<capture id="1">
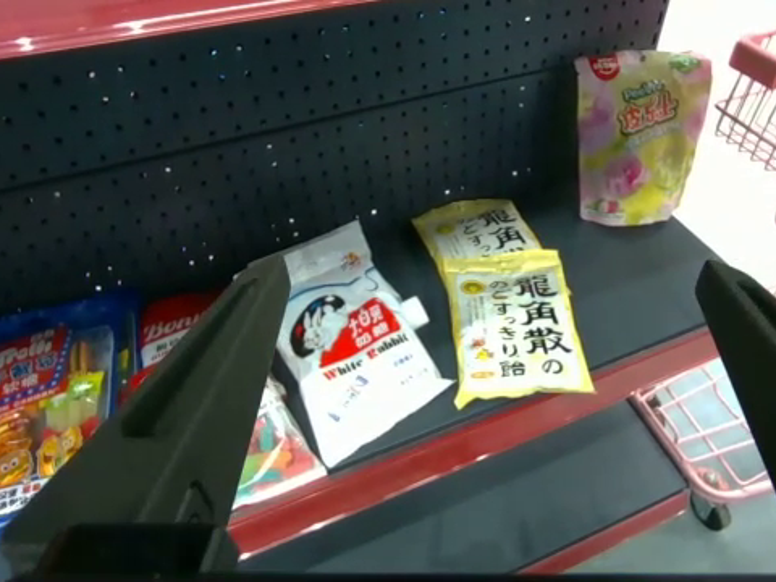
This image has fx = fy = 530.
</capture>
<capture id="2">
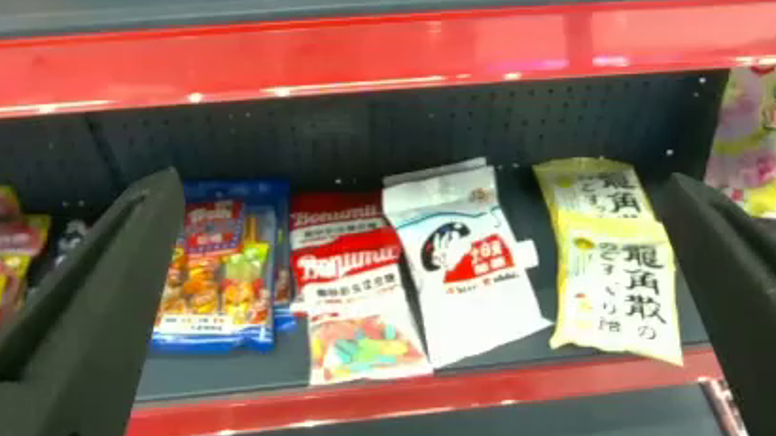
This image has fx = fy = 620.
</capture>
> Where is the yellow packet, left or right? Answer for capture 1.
Right
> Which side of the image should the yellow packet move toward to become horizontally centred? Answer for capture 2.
Left
